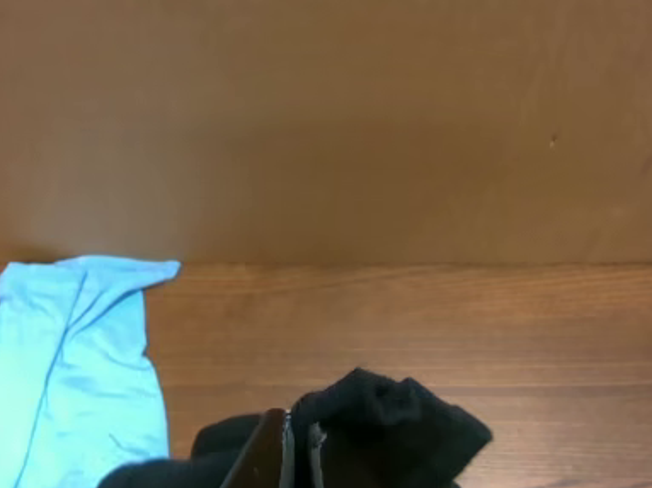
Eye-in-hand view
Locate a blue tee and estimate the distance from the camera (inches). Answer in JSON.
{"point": [70, 386], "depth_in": 24.0}
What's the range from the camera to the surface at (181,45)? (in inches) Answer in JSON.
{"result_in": 16.5}
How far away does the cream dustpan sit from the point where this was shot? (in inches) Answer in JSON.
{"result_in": null}
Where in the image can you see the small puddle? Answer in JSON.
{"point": null}
